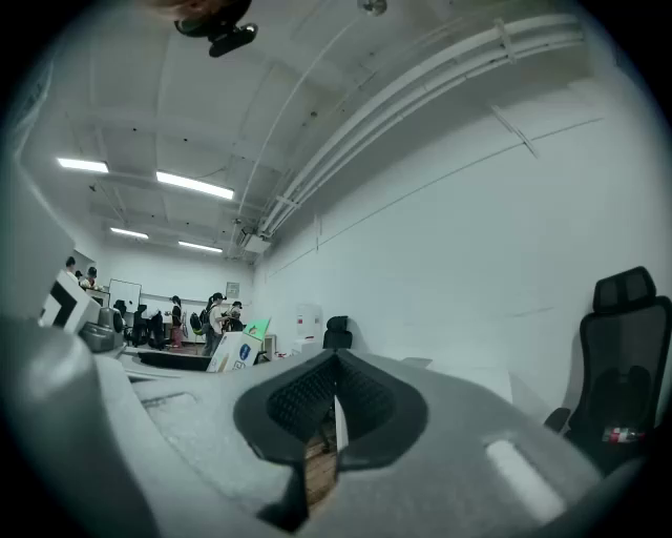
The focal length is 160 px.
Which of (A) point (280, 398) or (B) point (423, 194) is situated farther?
(B) point (423, 194)

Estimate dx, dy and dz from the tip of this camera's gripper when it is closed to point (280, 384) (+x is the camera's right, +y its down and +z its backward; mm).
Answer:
(-19, -2, 47)

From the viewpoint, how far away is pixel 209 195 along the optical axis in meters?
2.625

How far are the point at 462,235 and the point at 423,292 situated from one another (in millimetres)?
499

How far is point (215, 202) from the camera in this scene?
2898 mm

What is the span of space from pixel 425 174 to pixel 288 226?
2.926 m

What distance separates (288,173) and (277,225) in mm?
947

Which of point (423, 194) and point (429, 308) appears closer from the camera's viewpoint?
point (429, 308)

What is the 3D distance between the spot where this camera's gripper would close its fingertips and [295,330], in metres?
2.599

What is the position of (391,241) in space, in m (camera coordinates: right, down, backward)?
(0.482, -0.259, -1.394)

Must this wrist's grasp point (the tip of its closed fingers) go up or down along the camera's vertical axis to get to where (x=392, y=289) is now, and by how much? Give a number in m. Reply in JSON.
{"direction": "down", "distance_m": 0.118}

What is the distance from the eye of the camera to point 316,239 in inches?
93.34

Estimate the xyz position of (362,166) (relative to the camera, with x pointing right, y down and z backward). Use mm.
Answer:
(324, -1362, -1868)

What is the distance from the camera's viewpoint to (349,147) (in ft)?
4.593

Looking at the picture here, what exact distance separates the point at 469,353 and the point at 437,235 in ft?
2.806

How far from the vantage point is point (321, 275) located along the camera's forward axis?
2.121m

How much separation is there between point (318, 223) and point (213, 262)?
4412 millimetres

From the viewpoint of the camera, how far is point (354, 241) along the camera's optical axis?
5.764ft

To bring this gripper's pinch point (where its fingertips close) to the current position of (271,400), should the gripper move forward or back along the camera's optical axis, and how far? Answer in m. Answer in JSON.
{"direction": "back", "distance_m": 0.054}

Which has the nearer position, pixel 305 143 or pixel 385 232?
pixel 385 232

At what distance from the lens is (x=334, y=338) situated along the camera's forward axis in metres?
1.558

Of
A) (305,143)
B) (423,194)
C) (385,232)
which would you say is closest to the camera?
(423,194)

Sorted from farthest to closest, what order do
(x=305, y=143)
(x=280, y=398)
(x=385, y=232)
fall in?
(x=305, y=143) → (x=385, y=232) → (x=280, y=398)

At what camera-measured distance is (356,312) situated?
61.53 inches

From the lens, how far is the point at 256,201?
323.9 centimetres

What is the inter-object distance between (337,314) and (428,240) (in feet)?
3.985

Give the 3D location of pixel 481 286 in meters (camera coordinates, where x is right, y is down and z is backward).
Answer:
(0.909, 0.107, -0.803)
